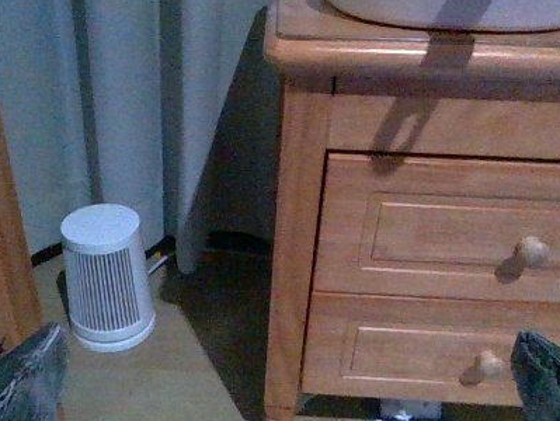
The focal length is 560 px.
In the real scene, the small white ribbed cylinder at pixel (107, 277) and the spot at pixel (496, 316) are separated by 0.495 m, point to point.
In camera coordinates, the spot at pixel (313, 14) has a depth of 0.464 m.
The segment joining the spot at pixel (103, 260) and the spot at pixel (108, 355) has a length of 0.151 m.
The camera sees the small white ribbed cylinder at pixel (107, 277) at a depth of 0.756 m.
The depth of the spot at pixel (136, 230) is 0.768 m.
